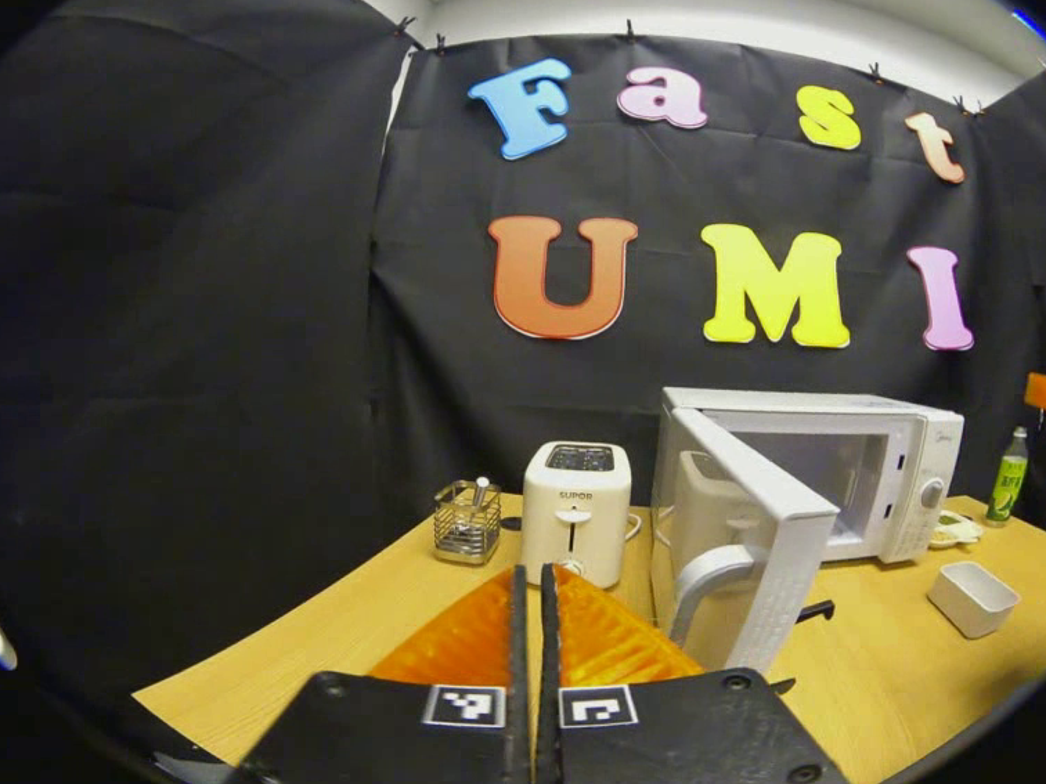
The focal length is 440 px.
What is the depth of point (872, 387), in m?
0.796
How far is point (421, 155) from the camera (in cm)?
93.6
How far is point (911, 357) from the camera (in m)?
0.770
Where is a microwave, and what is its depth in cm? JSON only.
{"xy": [847, 487], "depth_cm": 51.4}
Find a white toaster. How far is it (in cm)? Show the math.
Location: (577, 473)
Opposite edges: (523, 511), (628, 516)
Size in pixels = √((628 − 523)² + (516 − 511)²) = 105 px
Actual size ≈ 11.5 cm
Depth = focal length × actual size / size in pixels = 440 × 11.5 / 105 = 48.2 cm
